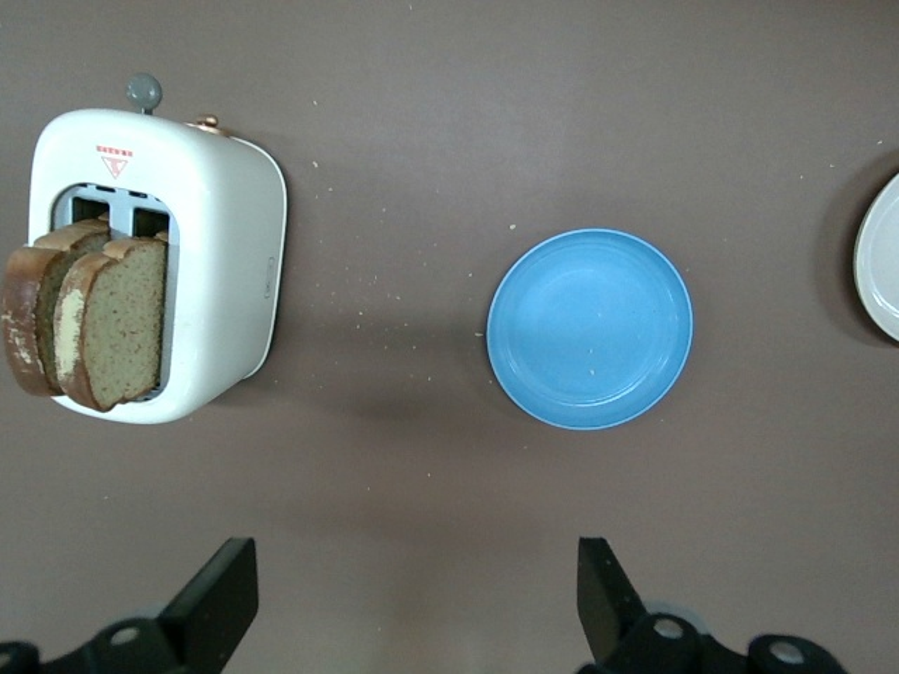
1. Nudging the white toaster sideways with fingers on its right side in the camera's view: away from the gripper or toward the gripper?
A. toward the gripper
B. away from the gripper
B.
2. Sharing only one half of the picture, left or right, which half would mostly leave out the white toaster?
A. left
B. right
B.
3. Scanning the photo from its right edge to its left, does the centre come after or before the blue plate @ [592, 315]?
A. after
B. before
A.
